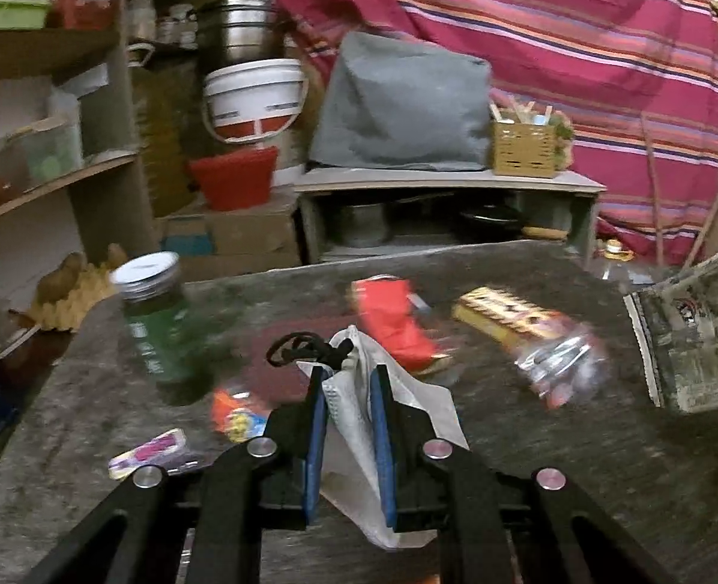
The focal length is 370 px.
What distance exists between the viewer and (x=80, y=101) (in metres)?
0.60

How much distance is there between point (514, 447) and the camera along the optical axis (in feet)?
0.77

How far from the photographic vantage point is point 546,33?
0.89 m

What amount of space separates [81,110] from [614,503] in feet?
3.59

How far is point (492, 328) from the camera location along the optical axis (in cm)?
35.5

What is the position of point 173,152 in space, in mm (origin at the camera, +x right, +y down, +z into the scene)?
(-511, -383, 880)

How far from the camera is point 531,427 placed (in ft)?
0.82

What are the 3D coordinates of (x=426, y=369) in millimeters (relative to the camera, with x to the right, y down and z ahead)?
(48, 55, 258)

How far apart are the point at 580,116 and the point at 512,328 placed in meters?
1.14

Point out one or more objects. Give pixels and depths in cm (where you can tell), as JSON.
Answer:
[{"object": "green jar", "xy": [156, 325], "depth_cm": 26.3}, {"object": "white paper bag", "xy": [355, 386]}, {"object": "crumpled white paper", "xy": [358, 434], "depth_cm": 10.8}]

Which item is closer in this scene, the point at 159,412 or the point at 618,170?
the point at 159,412

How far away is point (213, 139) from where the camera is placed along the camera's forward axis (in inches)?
38.21

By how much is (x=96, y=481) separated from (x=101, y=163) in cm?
62.9

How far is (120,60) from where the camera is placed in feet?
1.88

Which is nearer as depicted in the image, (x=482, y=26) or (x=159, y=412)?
(x=159, y=412)

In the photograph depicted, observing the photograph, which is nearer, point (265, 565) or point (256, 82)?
point (265, 565)

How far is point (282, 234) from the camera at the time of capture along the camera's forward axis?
0.76 metres

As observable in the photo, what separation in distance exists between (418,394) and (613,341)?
0.30 meters
